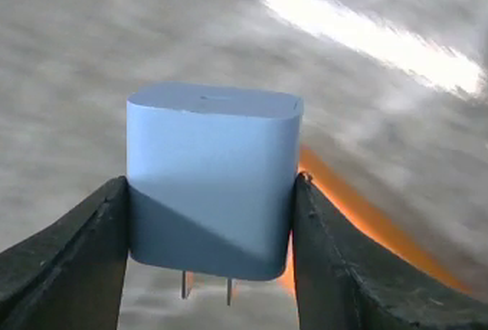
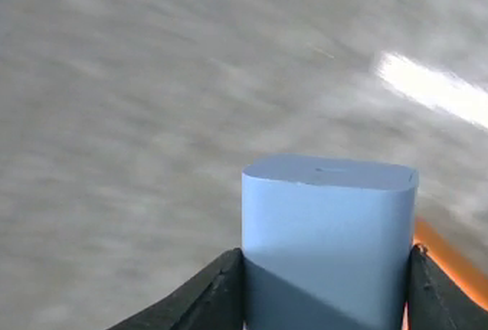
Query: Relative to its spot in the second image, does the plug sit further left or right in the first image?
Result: left
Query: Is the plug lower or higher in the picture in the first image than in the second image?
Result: higher
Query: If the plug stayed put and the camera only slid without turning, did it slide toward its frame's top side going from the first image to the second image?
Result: yes
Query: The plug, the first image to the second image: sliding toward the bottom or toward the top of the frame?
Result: toward the bottom
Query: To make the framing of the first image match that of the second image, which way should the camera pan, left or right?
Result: left
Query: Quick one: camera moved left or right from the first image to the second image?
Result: left
